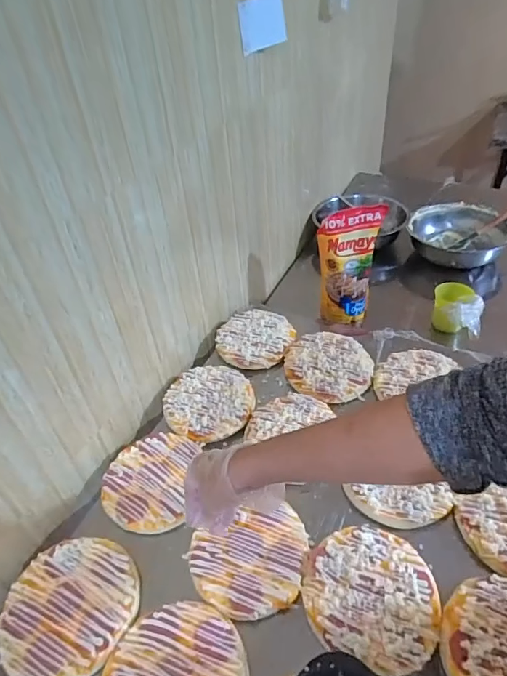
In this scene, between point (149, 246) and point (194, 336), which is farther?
point (194, 336)

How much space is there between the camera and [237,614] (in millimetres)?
497

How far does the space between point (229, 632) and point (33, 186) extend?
0.522 metres

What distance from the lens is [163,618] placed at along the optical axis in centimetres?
49.8

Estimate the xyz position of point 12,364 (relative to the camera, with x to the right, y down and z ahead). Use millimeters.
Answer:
(-265, 29, 485)

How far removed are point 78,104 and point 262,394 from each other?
49.6 centimetres

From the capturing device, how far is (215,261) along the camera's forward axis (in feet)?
2.757

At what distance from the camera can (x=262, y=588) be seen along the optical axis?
20.14 inches

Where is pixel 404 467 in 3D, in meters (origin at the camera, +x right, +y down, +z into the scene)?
(0.135, 0.116, 0.395)

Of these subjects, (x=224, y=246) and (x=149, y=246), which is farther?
(x=224, y=246)

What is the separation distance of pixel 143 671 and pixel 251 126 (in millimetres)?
938

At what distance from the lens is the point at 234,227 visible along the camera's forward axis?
88.6cm

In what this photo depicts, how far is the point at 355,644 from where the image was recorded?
45.9 centimetres

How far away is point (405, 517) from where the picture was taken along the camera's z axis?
56.1cm

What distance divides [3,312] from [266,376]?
0.446m

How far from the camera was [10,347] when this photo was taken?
0.477 metres

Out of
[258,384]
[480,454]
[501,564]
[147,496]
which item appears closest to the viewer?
[480,454]

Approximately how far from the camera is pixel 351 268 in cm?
91.5

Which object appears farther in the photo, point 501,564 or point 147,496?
point 147,496

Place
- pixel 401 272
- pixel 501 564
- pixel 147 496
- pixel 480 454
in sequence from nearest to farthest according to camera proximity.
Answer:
pixel 480 454, pixel 501 564, pixel 147 496, pixel 401 272

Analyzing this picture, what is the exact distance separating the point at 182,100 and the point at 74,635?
0.685 metres

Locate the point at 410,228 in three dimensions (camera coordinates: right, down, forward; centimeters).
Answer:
(43.2, -30.0, 120.7)

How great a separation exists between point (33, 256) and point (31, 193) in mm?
66
